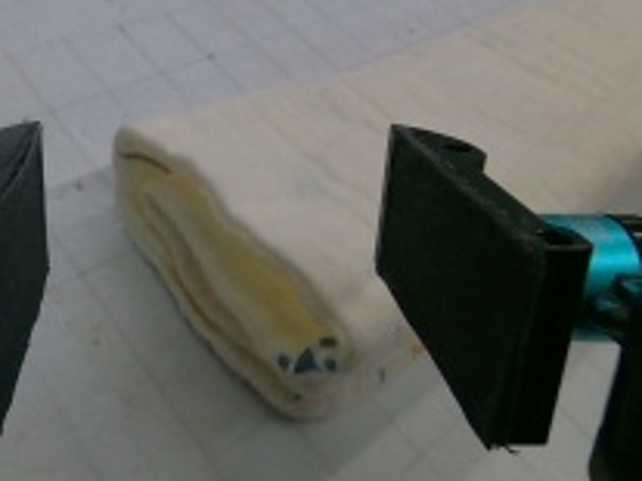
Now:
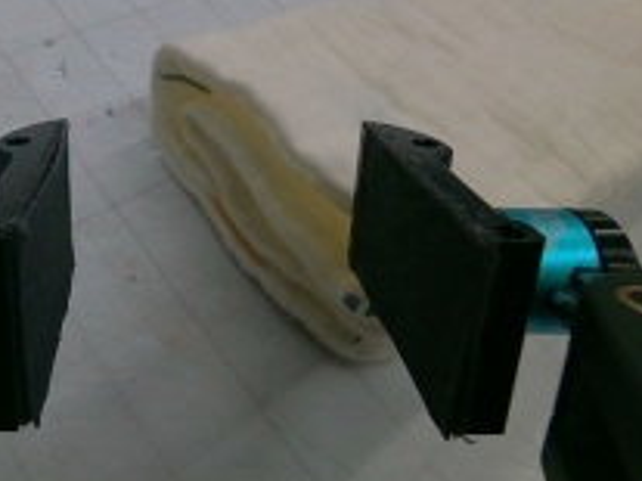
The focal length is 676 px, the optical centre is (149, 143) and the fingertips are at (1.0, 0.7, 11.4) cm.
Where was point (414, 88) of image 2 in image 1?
[347, 163]
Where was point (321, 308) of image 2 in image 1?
[264, 370]
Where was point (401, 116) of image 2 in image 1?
[334, 185]
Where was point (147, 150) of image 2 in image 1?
[112, 222]
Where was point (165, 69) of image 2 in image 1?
[124, 149]
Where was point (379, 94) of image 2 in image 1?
[316, 168]
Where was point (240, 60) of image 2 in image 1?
[190, 138]
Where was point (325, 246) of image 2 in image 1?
[263, 311]
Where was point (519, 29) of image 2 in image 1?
[448, 113]
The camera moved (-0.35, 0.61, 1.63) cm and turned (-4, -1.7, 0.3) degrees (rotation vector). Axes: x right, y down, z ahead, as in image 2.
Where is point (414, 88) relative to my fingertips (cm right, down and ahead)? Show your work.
Match in image 1: (347, 163)
Lens distortion: small
Without the rotation = (347, 163) rotated by (4, 1.7, -0.3) degrees = (369, 115)
Shift in x = 369 − 414 = -45 px
Pixels from centre = 369 − 149 = 220 px
Depth = (focal length × move right − pixels from centre × move ahead) ÷ shift = (676 × (-0.35) − 220 × 1.63) ÷ (-45) = (-236.6 − 358.6) ÷ (-45) = -595.2 ÷ (-45) = 13.2 cm
Right of the camera = (x − centre x) × depth ÷ focal length = (414 − 149) × 13.2 ÷ 676 = 5.2 cm
Down from the camera = (y − centre y) × depth ÷ focal length = (88 − 143) × 13.2 ÷ 676 = -1.1 cm
From the fingertips = (right, down, depth) − fingertips = (5.2, -1.1, 13.2) − (1.0, 0.7, 11.4) = (4.2, -1.8, 1.8) cm
Between the fingers? no
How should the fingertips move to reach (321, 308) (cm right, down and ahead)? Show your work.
Match in image 1: (264, 370)
Lens distortion: small
Without the rotation = (264, 370) rotated by (4, 1.7, -0.3) degrees = (283, 319)
Shift in x = 283 − 321 = -38 px
Pixels from centre = 283 − 149 = 134 px
Depth = (focal length × move right − pixels from centre × move ahead) ÷ shift = (676 × (-0.35) − 134 × 1.63) ÷ (-38) = (-236.6 − 218.42) ÷ (-38) = -455.02 ÷ (-38) = 12.0 cm
Right of the camera = (x − centre x) × depth ÷ focal length = (321 − 149) × 12.0 ÷ 676 = 3.1 cm
Down from the camera = (y − centre y) × depth ÷ focal length = (308 − 143) × 12.0 ÷ 676 = 2.9 cm
From the fingertips = (right, down, depth) − fingertips = (3.1, 2.9, 12.0) − (1.0, 0.7, 11.4) = (2.1, 2.2, 0.6) cm
Between the fingers? no
